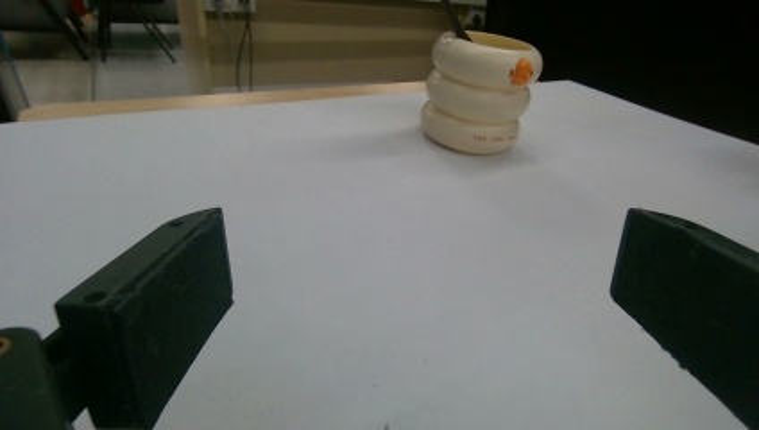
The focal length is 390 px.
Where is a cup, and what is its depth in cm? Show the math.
Position in the image: (489, 67)
Opposite edges: (426, 84), (528, 102)
Size in the image = √((528 - 426)² + (102 - 84)²) = 104 px
Physical size ≈ 9.8 cm
Distance from the camera = focal length × physical size / size in the image = 390 × 9.8 / 104 = 36.8 cm
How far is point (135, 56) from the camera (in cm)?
278.5
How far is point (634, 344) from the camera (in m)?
0.206
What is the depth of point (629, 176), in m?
0.391
